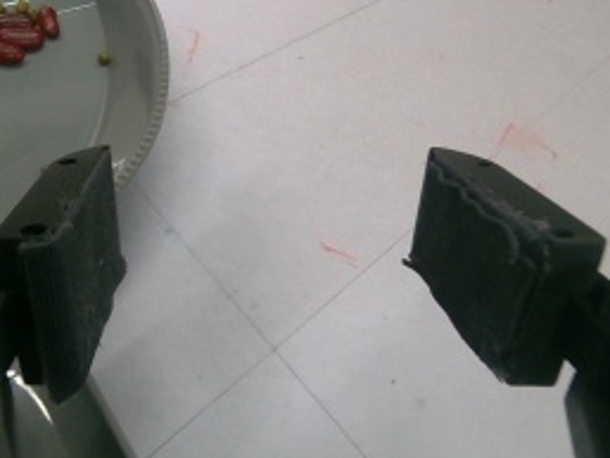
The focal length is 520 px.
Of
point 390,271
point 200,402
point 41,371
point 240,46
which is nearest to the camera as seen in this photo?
point 41,371

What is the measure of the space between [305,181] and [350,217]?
20mm

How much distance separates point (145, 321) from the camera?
0.145 m

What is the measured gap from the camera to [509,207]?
8.5cm

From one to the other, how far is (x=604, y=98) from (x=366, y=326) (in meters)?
0.184

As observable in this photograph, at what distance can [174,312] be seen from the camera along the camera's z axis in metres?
0.149

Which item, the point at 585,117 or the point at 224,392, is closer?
the point at 224,392

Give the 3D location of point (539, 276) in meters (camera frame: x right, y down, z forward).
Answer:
(0.033, 0.007, 0.078)

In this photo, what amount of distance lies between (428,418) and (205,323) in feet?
0.238

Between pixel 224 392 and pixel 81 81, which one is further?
pixel 81 81

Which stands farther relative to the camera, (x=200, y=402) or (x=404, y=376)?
(x=404, y=376)

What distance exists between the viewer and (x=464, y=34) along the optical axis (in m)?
0.260

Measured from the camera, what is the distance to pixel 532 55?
10.50 inches

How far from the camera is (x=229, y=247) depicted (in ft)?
0.542

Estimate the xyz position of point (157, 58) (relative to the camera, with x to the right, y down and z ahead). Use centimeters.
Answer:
(-5.4, -6.2, 18.2)

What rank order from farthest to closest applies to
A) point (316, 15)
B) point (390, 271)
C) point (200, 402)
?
point (316, 15)
point (390, 271)
point (200, 402)

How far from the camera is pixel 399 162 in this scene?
0.677ft

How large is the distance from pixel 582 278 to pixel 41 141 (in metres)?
0.156

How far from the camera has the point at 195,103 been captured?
0.189 meters

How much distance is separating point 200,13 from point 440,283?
167mm

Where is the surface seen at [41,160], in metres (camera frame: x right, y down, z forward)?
(-0.086, -0.023, 0.159)

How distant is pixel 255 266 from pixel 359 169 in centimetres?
6.0

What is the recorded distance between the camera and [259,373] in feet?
0.489
